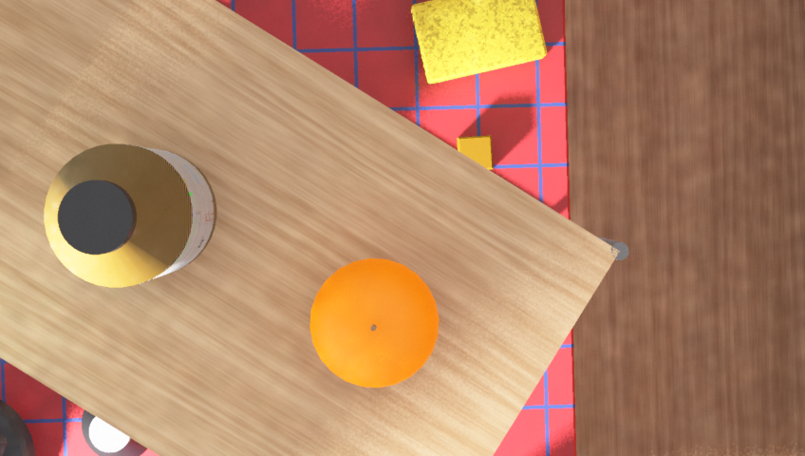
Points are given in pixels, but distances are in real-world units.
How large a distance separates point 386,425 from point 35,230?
19.9 cm

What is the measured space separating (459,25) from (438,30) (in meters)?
0.018

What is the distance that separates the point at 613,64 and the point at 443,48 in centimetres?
85.6

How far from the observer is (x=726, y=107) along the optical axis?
2.359 m

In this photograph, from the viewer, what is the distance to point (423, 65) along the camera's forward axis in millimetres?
1552

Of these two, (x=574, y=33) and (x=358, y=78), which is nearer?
(x=358, y=78)

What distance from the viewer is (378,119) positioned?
96.6 centimetres

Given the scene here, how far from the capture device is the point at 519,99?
5.148 ft

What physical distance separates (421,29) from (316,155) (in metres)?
0.582

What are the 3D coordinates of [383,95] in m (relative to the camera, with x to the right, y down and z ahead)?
(-0.016, -0.107, 1.569)

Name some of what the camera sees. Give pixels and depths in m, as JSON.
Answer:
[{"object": "bottle", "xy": [128, 214], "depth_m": 0.779}]

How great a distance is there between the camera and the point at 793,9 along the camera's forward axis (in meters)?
2.357

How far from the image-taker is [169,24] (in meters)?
0.965

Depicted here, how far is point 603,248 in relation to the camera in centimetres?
96.7

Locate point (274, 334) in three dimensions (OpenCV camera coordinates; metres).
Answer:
(-0.063, 0.053, 0.968)

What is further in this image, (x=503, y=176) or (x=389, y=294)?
(x=503, y=176)

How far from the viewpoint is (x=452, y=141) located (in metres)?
1.570

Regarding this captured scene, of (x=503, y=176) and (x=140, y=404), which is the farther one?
(x=503, y=176)
